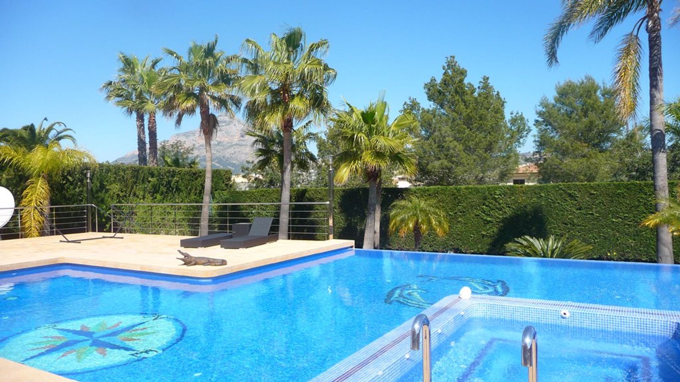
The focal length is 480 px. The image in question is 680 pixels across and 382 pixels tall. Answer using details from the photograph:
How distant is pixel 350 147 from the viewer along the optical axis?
12.9 m

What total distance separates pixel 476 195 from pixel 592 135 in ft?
73.1

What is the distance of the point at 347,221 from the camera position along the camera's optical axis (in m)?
16.5

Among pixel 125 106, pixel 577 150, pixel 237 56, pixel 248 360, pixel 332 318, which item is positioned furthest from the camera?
pixel 577 150

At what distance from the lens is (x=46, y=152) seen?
14.0 meters

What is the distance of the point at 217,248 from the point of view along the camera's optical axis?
39.8 ft

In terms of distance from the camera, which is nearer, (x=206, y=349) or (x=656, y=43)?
(x=206, y=349)

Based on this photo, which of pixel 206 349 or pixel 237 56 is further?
pixel 237 56

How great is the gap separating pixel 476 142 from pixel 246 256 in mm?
16364

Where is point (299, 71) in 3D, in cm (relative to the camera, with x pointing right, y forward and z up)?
(-113, 1313, 330)

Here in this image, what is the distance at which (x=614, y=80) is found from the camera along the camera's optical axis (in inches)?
399

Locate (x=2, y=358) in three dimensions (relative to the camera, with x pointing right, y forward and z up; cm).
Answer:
(-303, 427, -151)

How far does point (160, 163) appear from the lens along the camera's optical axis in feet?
117

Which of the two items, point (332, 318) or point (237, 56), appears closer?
point (332, 318)

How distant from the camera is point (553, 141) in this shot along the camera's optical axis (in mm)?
33438

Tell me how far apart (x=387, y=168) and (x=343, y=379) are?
951 centimetres

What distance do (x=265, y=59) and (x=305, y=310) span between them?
8746mm

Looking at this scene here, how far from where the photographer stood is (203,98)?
16797 millimetres

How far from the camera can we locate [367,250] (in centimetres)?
1266

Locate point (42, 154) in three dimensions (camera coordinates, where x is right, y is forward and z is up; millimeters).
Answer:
(-8703, 13891, 1082)

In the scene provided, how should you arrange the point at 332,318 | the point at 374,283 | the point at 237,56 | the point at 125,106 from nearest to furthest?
the point at 332,318 → the point at 374,283 → the point at 237,56 → the point at 125,106

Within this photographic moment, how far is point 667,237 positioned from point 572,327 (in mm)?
5085

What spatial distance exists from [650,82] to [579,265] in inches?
161
